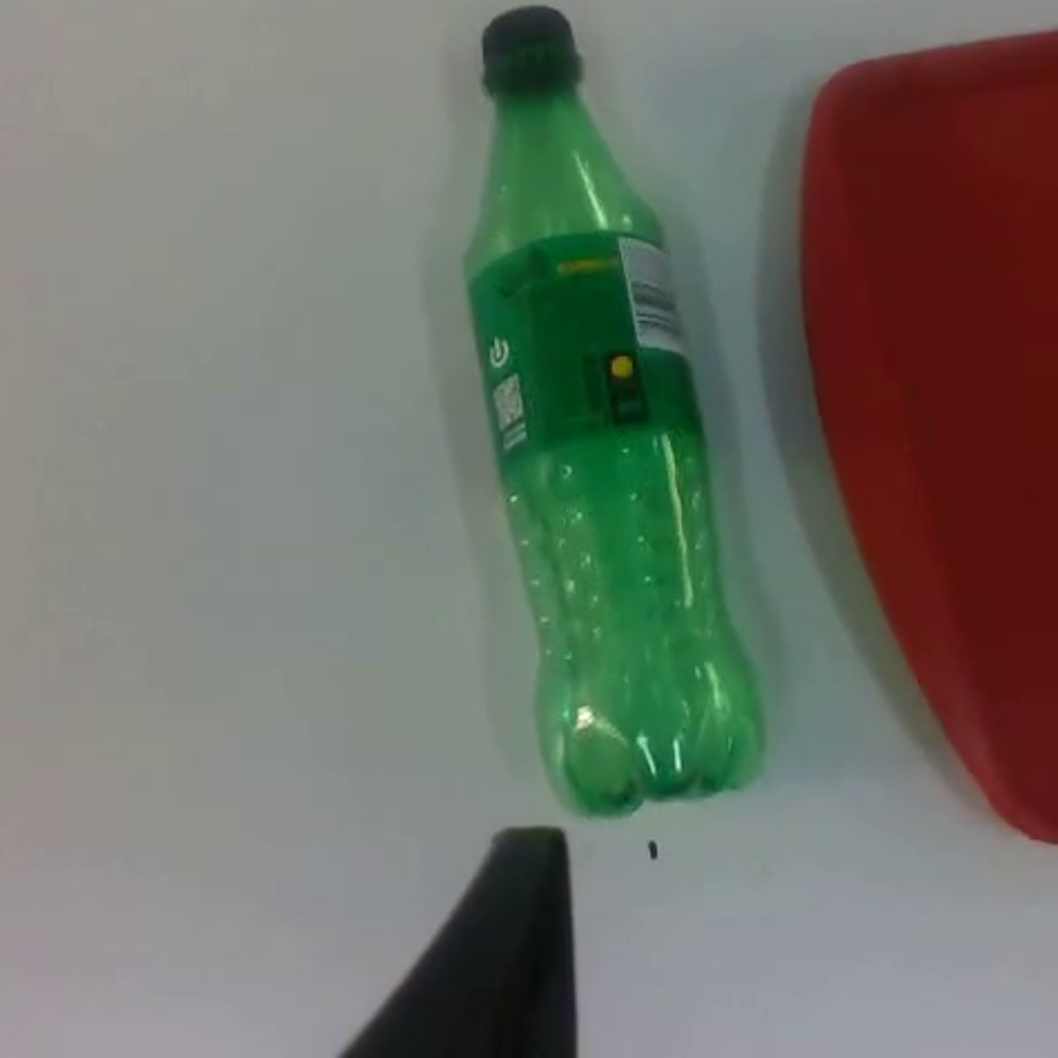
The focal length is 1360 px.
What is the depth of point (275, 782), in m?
0.397
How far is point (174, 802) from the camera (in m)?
0.394
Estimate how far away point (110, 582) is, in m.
0.410
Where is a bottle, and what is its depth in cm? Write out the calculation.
Location: (649, 707)
Opposite edges: (492, 427), (693, 386)
Size in the image = √((693 - 492)² + (427 - 386)²) = 205 px
Actual size ≈ 5.8 cm
Depth = focal length · actual size / size in the image = 1360 · 5.8 / 205 = 38.5 cm
